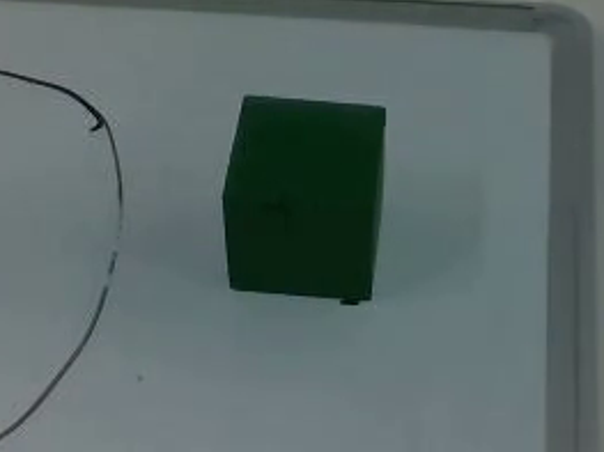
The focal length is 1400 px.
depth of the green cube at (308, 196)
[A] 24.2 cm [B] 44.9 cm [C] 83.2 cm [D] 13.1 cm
B
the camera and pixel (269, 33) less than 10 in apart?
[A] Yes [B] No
B
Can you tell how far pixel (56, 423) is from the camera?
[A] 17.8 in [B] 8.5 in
A
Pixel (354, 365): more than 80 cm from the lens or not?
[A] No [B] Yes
A
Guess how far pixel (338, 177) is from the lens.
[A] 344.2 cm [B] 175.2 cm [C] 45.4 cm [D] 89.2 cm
C
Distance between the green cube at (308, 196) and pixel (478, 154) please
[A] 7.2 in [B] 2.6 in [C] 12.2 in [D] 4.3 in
D
